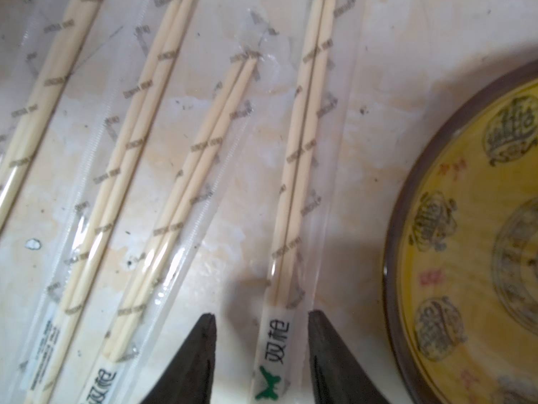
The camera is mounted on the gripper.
Prompt: left/right + up/down from the gripper's centerline to the yellow plate located at column 508, row 245
I need it in cm. No need to be exact.
Response: Jog 10cm to the right and 3cm up.

Prompt: The yellow plate located at column 508, row 245: how far in front of the fingers, along the direction the hand points? I need it in cm. No need to be exact.
Response: Approximately 2cm.

